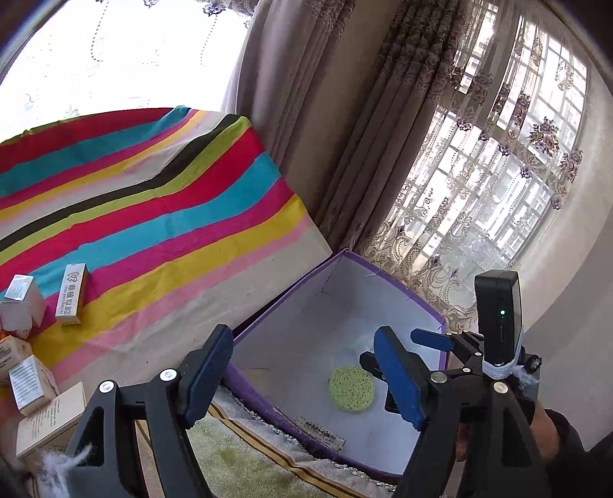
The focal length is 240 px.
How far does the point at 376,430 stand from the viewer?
0.927 ft

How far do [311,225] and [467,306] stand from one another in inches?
39.57

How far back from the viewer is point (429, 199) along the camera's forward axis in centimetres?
92.3

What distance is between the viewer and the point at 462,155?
2.497 ft

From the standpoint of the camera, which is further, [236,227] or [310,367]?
[236,227]

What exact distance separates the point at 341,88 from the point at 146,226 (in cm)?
76.5

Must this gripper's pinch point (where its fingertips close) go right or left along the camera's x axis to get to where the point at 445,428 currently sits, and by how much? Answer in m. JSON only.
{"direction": "right", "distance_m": 0.043}

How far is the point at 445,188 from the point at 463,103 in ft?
1.376

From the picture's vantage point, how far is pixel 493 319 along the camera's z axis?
0.370ft

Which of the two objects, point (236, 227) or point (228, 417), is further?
point (236, 227)

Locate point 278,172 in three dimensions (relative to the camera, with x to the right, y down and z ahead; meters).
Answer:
(-0.047, -0.177, 0.428)

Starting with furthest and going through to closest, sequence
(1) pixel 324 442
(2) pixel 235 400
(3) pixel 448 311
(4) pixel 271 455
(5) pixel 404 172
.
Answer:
(3) pixel 448 311, (5) pixel 404 172, (1) pixel 324 442, (2) pixel 235 400, (4) pixel 271 455

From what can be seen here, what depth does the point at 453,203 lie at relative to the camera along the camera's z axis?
85.2 centimetres

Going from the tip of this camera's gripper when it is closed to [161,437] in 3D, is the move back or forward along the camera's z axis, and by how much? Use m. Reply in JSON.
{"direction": "back", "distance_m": 0.087}

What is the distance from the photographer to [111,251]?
23.8cm

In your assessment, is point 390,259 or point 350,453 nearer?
point 350,453

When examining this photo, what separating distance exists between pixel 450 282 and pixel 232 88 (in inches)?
45.08

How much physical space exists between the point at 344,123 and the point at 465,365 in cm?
96.7

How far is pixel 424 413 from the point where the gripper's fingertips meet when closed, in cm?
8.4

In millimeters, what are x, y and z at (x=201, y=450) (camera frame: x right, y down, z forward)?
(-72, 132, 117)

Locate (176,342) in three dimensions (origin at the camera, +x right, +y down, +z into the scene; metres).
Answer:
(-0.122, 0.075, 0.196)

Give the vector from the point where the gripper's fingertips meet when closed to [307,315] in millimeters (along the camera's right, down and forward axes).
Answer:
(9, 57, 289)

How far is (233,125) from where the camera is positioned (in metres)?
0.419

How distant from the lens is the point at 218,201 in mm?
411

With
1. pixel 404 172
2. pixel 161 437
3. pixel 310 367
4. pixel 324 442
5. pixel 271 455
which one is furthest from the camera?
pixel 404 172

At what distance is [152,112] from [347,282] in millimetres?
676

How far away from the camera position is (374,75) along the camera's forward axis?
71.5cm
